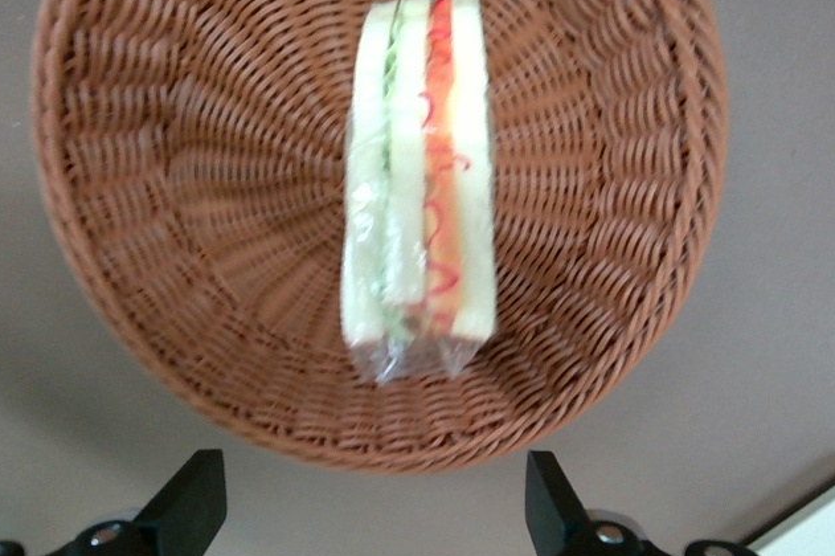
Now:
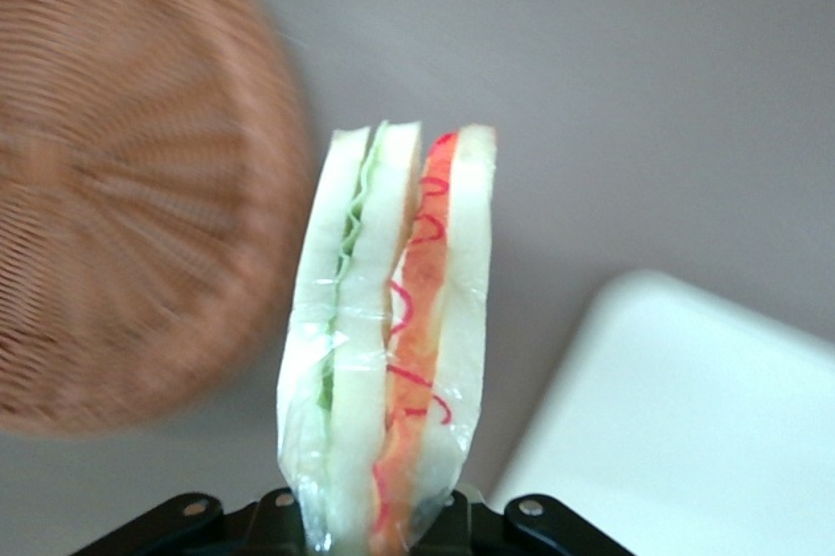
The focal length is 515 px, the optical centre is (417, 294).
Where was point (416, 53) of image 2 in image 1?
[804, 191]
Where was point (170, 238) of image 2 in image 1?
hidden
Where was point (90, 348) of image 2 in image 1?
[340, 372]
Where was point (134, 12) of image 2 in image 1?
[545, 58]
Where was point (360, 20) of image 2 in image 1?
[766, 140]
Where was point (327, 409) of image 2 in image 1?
moved
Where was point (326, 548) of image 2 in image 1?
moved
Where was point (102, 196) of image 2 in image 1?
hidden
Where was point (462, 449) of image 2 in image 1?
moved
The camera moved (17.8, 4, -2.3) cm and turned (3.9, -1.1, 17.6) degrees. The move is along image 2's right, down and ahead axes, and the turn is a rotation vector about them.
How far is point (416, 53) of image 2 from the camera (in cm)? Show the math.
In image 1: (804, 191)
Lens distortion: small
With the camera's turn undone = (804, 191) rotated by (-3.9, 1.1, -17.6) degrees = (768, 113)
Disparity in x = 768 - 416 = 352 px
Pixels from centre = 768 - 417 = 351 px
Depth = (focal length * move right - pixels from centre * move ahead) / disparity = (515 * 17.8 - 351 * (-2.3)) / 352 = (9167 - (-807.3)) / 352 = 9974.3 / 352 = 28.3 cm
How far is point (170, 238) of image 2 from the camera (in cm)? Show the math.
In image 1: hidden, so can't triangulate
Depth: about 29.8 cm
